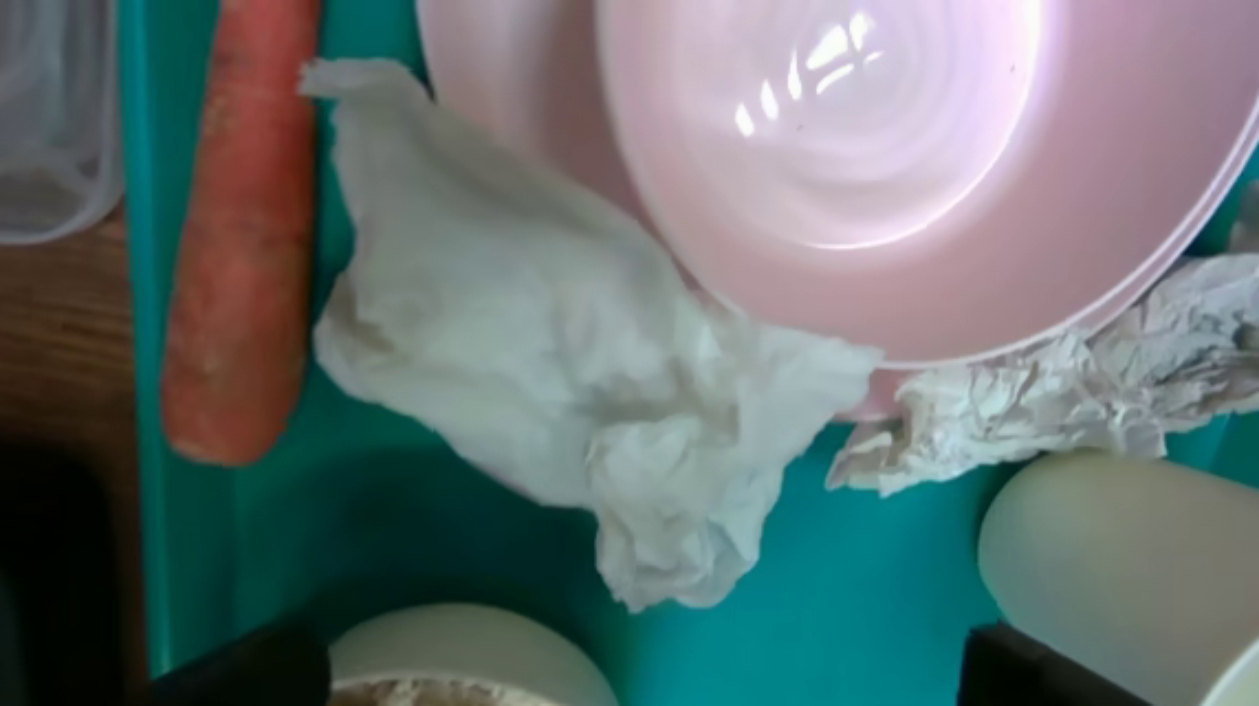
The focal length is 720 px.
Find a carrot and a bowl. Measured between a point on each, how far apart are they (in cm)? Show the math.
Carrot: pixel (236, 333), depth ≈ 14.8 cm
Bowl: pixel (932, 172), depth ≈ 17.1 cm
Offset in the image plane ≈ 15.9 cm
Depth offset = 17.1 - 14.8 = 2.3 cm
Total distance = sqrt(offset in the image plane^2 + depth offset^2) = sqrt(15.9^2 + 2.3^2) = 16.1 cm
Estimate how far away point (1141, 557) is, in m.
0.152
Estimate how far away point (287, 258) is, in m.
0.151
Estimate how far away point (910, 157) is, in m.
0.169
